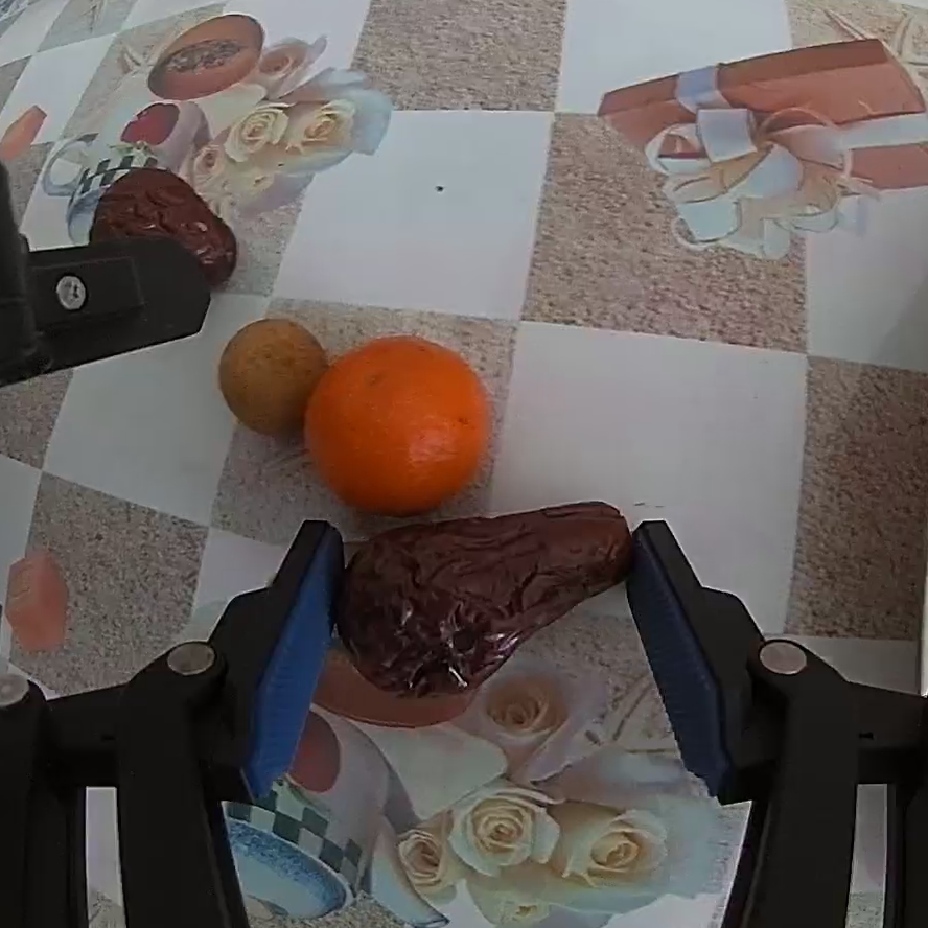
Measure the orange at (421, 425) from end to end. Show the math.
Real size ≈ 3.5 cm
Endpoints: (305, 425), (489, 425)
Apparent size = 489 − 305 = 184 px
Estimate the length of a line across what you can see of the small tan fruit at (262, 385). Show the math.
Real size ≈ 2.5 cm
Endpoints: (245, 426), (291, 321)
Apparent size = √((291 − 245)² + (426 − 321)²) = 115 px
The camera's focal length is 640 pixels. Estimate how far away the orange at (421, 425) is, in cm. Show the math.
Depth = focal length × real size ÷ apparent size = 640 × 3.5 ÷ 184 = 12.2 cm
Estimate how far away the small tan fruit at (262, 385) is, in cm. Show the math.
Depth = focal length × real size ÷ apparent size = 640 × 2.5 ÷ 115 = 13.9 cm
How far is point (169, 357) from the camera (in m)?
0.16
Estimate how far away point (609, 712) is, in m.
0.11
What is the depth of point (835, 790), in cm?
4.9
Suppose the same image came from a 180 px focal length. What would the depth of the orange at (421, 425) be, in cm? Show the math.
Depth = focal length × real size ÷ apparent size = 180 × 3.5 ÷ 184 = 3.4 cm
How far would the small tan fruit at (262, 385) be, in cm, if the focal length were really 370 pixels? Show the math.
Depth = focal length × real size ÷ apparent size = 370 × 2.5 ÷ 115 = 8.0 cm
